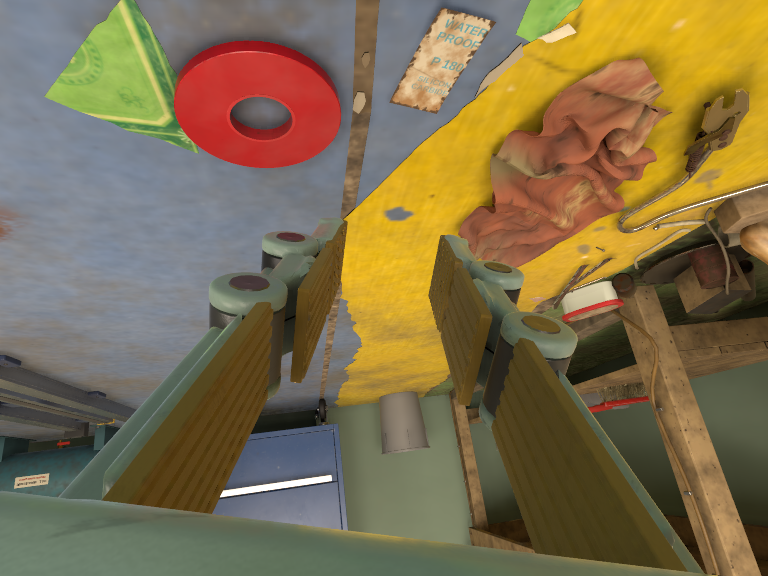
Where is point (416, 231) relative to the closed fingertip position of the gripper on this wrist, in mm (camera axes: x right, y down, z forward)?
(46, -78, 470)

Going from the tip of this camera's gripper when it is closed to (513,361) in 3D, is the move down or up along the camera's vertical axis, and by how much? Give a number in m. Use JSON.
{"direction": "down", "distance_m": 0.025}

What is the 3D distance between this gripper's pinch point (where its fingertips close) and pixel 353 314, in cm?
80.0

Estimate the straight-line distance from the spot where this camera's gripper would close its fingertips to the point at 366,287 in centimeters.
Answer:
65.5

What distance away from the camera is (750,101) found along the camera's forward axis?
49.2 centimetres

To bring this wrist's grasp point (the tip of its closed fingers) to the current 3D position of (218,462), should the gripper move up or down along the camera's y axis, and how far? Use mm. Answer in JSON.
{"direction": "down", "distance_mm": 40}

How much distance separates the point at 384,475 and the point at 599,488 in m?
2.448

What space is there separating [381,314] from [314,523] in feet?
3.926

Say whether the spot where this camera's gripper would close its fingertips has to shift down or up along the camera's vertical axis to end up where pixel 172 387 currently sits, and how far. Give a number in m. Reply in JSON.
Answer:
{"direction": "down", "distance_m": 0.026}

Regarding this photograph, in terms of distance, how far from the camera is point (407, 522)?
2.274 meters

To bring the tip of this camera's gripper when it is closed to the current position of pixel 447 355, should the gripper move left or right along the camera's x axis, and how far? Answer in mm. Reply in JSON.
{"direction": "right", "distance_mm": 21}

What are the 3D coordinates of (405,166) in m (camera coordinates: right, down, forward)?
(0.024, -0.138, 0.518)

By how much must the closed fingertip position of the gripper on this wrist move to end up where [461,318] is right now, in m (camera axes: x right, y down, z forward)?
(0.024, 0.016, -0.045)

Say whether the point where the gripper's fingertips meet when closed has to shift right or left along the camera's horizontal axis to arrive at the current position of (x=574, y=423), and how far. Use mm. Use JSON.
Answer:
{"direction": "right", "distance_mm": 35}

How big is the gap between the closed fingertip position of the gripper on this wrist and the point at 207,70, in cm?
26.0

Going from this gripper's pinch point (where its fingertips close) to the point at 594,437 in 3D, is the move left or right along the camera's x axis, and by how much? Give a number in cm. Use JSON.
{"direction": "right", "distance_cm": 3.7}

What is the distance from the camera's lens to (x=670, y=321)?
1.516 metres

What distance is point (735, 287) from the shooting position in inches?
34.63

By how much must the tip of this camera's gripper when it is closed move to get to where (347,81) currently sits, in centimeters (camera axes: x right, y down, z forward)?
(-3.4, -17.4, 19.4)

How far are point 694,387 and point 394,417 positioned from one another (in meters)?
1.233
